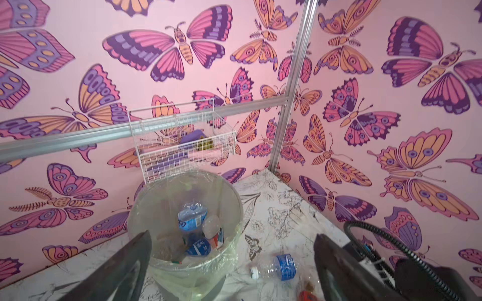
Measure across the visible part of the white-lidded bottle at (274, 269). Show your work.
Real span ≈ 7.4 cm
Opposite edges: (274, 256), (275, 278)
Span in the image = sqrt((275 - 274)^2 + (278 - 256)^2) = 22 px
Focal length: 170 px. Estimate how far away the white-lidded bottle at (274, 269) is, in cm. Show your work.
Distance from the camera = focal length * real span / span in the image = 170 * 7.4 / 22 = 57.2 cm
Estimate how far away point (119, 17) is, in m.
0.39
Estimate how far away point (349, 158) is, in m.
0.67
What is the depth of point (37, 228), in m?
0.48
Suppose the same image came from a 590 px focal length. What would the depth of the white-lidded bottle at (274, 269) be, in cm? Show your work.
Distance from the camera = focal length * real span / span in the image = 590 * 7.4 / 22 = 198.5 cm
